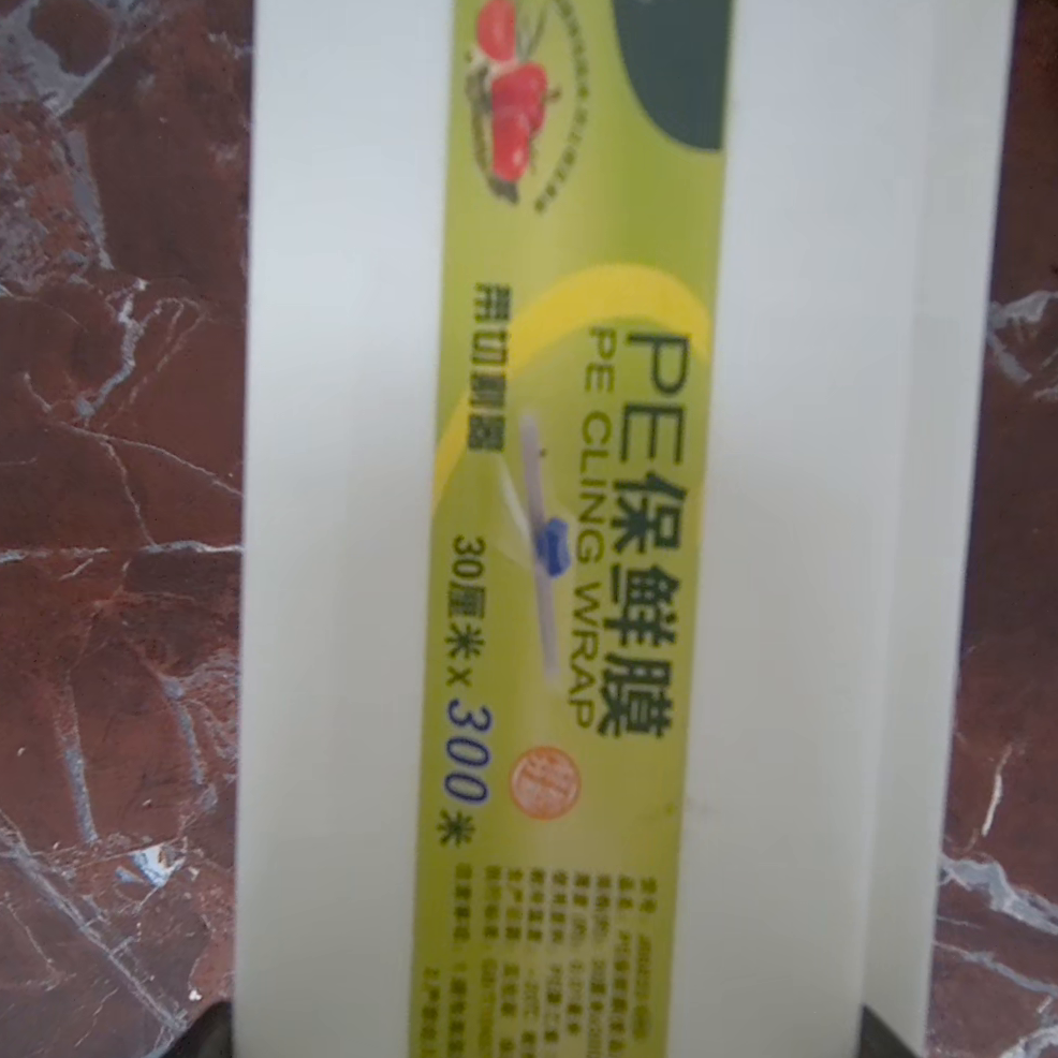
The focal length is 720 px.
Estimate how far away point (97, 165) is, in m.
0.171
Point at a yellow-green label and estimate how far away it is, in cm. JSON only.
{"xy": [585, 172], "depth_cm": 7.4}
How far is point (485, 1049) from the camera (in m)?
0.081
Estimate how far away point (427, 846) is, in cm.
8.0
